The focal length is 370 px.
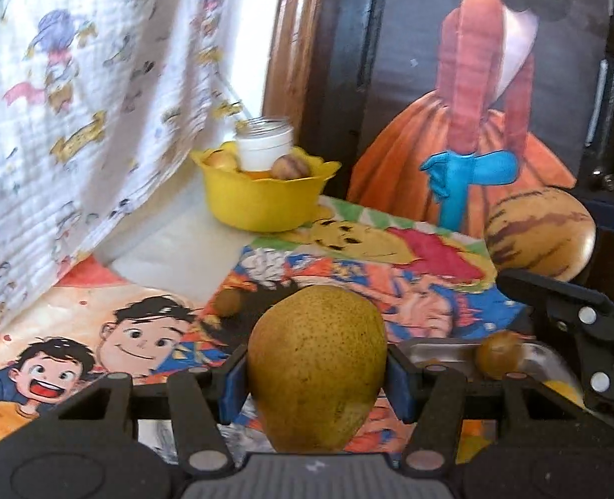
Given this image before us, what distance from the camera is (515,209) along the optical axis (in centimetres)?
15.4

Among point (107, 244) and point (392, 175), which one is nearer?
point (107, 244)

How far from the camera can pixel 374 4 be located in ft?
2.313

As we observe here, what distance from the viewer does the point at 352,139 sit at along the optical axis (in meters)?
0.850

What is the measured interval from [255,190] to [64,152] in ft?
0.853

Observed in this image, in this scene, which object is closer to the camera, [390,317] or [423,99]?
[390,317]

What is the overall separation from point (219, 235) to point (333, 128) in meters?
0.469

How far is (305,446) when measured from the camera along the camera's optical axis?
113 millimetres

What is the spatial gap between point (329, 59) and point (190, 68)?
45.0 cm

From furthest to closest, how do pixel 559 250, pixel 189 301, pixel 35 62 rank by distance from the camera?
pixel 189 301 → pixel 35 62 → pixel 559 250

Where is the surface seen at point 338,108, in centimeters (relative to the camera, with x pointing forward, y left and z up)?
(82.4, -7.2, 33.2)

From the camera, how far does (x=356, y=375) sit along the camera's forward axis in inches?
4.55

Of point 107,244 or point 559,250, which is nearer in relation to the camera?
point 559,250

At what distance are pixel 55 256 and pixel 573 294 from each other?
14.42 inches

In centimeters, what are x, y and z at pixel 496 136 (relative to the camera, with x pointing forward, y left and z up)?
(78.4, -45.6, 27.7)

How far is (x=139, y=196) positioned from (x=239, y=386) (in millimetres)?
346

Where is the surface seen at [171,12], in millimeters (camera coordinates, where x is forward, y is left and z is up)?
(360, 165, 289)

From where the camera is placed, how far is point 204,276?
16.38 inches

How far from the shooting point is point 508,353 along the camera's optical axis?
0.297m

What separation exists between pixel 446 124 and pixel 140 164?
688 mm

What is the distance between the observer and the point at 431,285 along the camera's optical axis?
42.8 cm

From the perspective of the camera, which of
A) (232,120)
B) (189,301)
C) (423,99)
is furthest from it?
(423,99)

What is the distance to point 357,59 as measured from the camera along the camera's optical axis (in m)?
0.769
